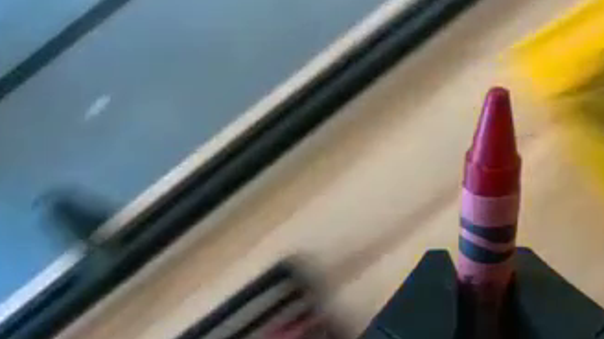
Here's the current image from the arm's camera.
### Tell me the distance from the viewpoint to the spot at (x=39, y=100). Measure in millimeters.
1849 millimeters

### Is the spot at (x=100, y=87) nearer the camera than the spot at (x=542, y=306), or is it the reverse?
The spot at (x=542, y=306)

### Please determine how far apart the spot at (x=542, y=306) and the slim red wax crayon at (x=487, y=192) are. Measure in millimeters.
17 millimeters

### Where along the depth axis is the slim red wax crayon at (x=487, y=192), counting from the camera in millimeters?
78 millimeters

### Next: the spot at (x=161, y=166) or the spot at (x=113, y=303), which is closer to the camera?
The spot at (x=113, y=303)

### Camera distance of the spot at (x=269, y=144) in millimeters?
385 millimeters

### Is the spot at (x=330, y=93) out past 210 millimeters from the camera? Write 1 for yes and 0 for no.
1

